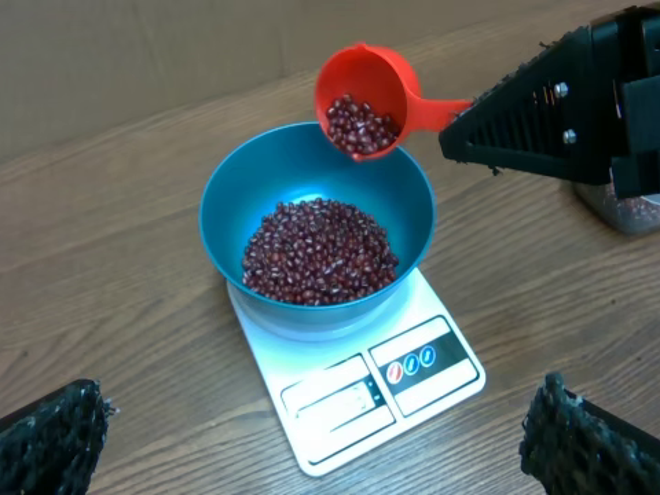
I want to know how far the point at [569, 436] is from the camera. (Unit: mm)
Its depth is about 84 mm.
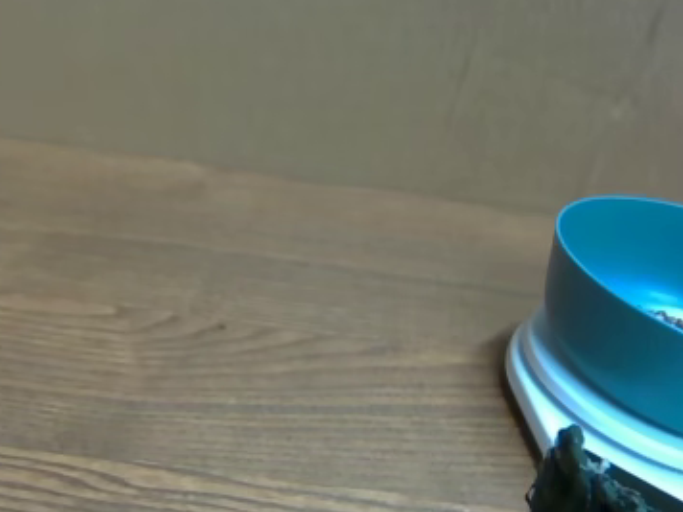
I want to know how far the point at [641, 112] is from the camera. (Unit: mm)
Its depth is about 612 mm.
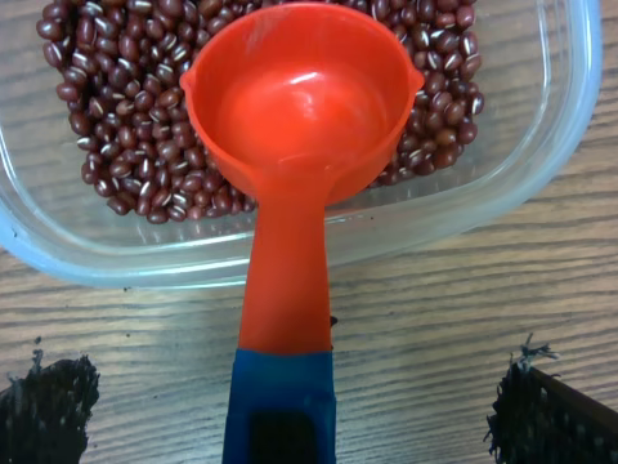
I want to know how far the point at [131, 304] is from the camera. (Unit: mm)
Its depth is about 174 mm.
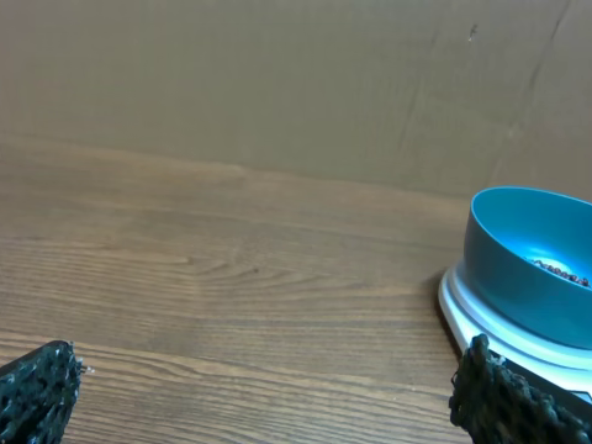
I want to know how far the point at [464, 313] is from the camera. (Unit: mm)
Its depth is about 347 mm.
